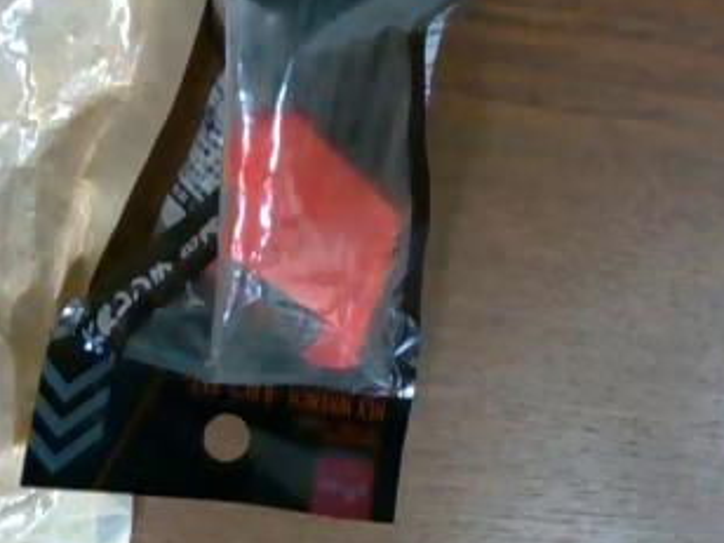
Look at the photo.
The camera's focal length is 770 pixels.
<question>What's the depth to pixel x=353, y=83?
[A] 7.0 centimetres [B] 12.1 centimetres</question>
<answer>[B] 12.1 centimetres</answer>
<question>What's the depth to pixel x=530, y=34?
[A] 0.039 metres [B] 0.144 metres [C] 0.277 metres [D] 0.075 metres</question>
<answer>[B] 0.144 metres</answer>
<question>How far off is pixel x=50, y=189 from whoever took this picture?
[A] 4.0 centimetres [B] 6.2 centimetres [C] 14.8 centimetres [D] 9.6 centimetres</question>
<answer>[C] 14.8 centimetres</answer>
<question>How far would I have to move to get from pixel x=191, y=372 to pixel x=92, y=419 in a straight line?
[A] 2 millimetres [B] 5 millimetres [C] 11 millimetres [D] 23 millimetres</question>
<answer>[D] 23 millimetres</answer>
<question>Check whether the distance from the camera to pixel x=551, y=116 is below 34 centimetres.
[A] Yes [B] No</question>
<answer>[A] Yes</answer>
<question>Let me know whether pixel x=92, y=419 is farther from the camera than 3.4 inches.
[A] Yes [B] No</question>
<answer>[A] Yes</answer>
